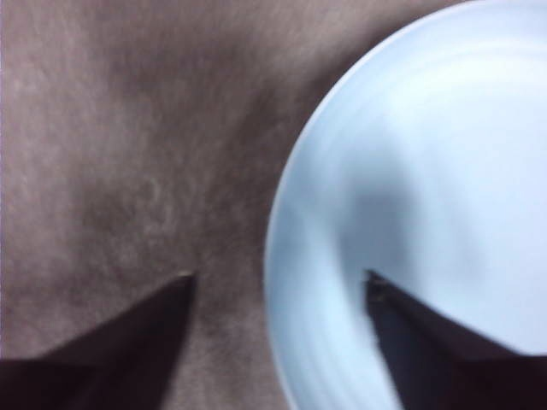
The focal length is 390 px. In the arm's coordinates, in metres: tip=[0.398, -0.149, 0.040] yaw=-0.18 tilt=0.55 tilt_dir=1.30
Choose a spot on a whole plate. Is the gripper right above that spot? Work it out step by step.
Whole plate: at (413, 181)
Spot straight below the gripper: (278, 283)
Gap right in the image ≈ 0.056 m
Gap up in the image ≈ 0.042 m
Image right, in the arm's axes = (cos(yaw), sin(yaw)) = (cos(-0.18), sin(-0.18)) = (0.984, -0.179)
Image up, in the arm's axes = (-sin(yaw), cos(yaw)) = (0.179, 0.984)
Move = gap right · image right + gap up · image up = 0.056 · (0.984, -0.179) + 0.042 · (0.179, 0.984) = (0.063, 0.031) m
New position = tip + move = (0.398, -0.149) + (0.063, 0.031) = (0.461, -0.118) m
Length of the move = √(0.063² + 0.031²) = 0.070 m
Lined up (within 0.02 m)? 0.070 ≥ 0.02, so no
